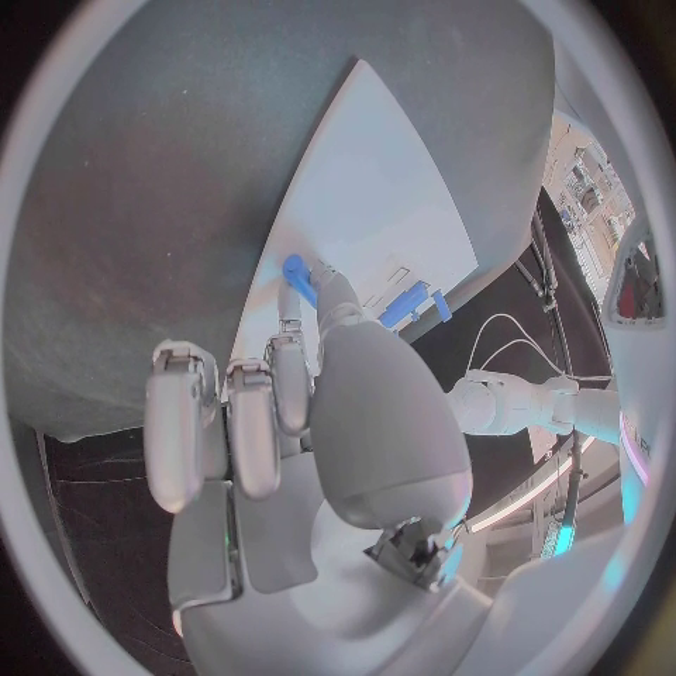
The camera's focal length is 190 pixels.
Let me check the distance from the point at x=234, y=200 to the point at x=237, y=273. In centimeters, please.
4.4

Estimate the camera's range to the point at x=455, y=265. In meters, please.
0.242

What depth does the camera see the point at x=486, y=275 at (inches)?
16.4

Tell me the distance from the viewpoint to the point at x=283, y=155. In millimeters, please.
67

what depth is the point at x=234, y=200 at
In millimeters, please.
74

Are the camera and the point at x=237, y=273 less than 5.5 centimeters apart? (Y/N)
N

